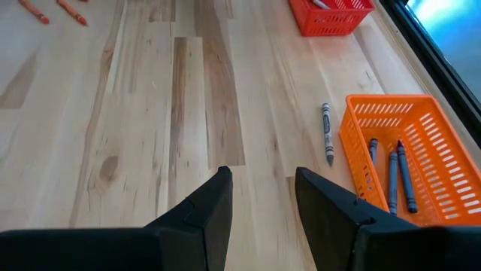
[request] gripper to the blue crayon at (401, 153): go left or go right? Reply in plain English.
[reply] The lateral correction needed for the blue crayon at (401, 153) is to the right.
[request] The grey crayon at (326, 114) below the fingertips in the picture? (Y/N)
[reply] N.
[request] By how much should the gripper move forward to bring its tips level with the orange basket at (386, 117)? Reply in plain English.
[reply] Along the gripper's pointing direction, the orange basket at (386, 117) lies ahead of the fingertips by 7.8 inches.
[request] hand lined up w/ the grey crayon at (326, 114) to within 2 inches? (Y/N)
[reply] N
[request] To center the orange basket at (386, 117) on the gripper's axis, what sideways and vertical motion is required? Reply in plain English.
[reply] The in-plane displacement from the gripper axis to the orange basket at (386, 117) amounts to 6.6 inches right and 1.2 inches down.
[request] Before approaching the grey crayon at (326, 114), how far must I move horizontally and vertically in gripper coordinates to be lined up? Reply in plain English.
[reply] To line the gripper up with the grey crayon at (326, 114) in its own frame, it should move 3.9 inches right and 1.3 inches down.
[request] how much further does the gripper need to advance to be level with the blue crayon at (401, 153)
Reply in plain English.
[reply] In the gripper's forward direction, the gap from the tips to the blue crayon at (401, 153) measures 7.1 inches.
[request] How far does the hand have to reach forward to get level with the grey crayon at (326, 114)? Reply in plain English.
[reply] The along-axis distance from the fingertips to the grey crayon at (326, 114) works out to 8.7 inches.
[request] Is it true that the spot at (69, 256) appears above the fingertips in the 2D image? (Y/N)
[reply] N.
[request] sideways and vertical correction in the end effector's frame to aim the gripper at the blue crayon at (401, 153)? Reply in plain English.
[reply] The alignment correction needed for the blue crayon at (401, 153) in the gripper's own frame is 7.3 inches right and 2.8 inches down.
